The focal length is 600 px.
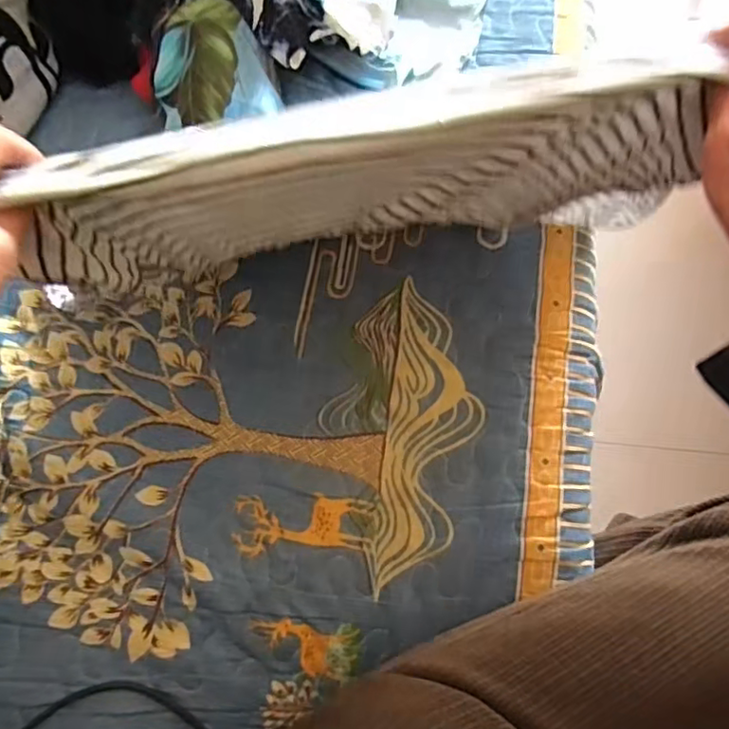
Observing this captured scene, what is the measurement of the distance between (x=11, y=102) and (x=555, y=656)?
60.9cm

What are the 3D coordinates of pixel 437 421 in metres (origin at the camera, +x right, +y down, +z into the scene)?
(0.058, 0.045, 0.474)

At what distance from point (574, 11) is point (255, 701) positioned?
67.4 cm

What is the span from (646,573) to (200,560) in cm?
31.0

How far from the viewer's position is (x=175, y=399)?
0.483m

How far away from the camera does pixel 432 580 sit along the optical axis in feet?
1.506

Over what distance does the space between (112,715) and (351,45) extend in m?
0.565

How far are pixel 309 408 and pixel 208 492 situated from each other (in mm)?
99

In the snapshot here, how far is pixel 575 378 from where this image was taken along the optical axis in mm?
481

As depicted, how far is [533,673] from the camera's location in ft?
1.164

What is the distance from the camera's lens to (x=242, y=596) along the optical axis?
442 millimetres

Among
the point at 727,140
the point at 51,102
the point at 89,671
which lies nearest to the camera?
the point at 727,140

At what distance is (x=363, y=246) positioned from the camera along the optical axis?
1.710ft

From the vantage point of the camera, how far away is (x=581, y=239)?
1.696 feet

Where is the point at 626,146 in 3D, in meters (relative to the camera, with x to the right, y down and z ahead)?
(0.166, -0.138, 0.382)

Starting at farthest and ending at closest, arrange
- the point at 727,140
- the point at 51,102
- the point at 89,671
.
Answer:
the point at 51,102, the point at 89,671, the point at 727,140

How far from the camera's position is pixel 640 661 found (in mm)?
339

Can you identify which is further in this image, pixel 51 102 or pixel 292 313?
pixel 51 102

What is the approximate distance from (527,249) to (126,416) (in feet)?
1.161

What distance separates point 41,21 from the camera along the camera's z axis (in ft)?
1.824

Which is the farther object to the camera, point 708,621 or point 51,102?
point 51,102

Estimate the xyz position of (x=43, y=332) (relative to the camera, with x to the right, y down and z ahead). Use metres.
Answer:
(-0.259, -0.025, 0.503)

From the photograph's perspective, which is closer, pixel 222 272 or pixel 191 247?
pixel 191 247
